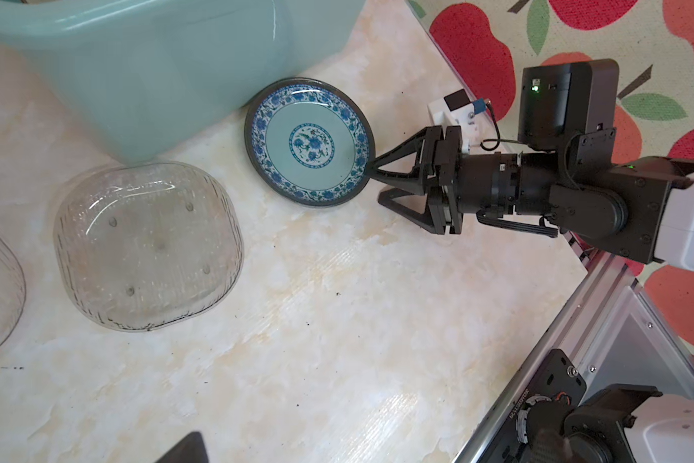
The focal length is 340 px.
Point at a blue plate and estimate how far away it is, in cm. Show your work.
Position in the image: (310, 143)
Edge pixels: (292, 199), (325, 83)
Apparent size = √((325 − 292)² + (199 − 83)²) = 121 px
Physical size ≈ 14.6 cm
Distance = focal length × physical size ÷ apparent size = 340 × 14.6 ÷ 121 = 41.0 cm
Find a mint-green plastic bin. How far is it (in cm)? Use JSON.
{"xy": [156, 51], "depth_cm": 22.7}
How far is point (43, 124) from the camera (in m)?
0.31
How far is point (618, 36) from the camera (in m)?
0.40
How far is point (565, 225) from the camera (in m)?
0.27
